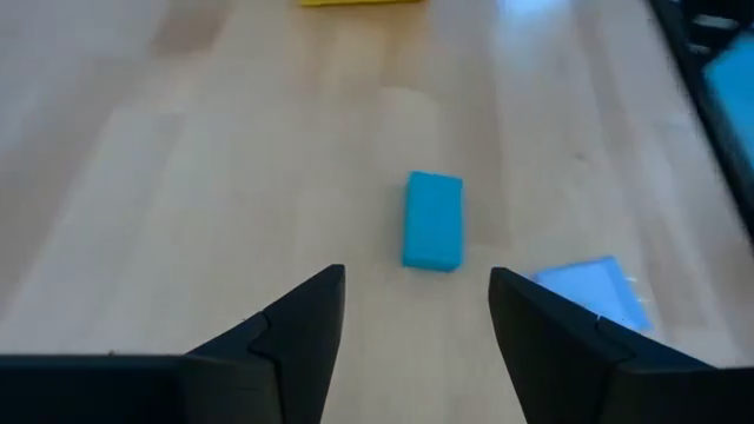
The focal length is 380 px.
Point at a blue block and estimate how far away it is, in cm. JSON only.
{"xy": [432, 229], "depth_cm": 23.4}
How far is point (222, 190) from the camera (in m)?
0.244
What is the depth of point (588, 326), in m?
0.070
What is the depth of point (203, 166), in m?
0.251
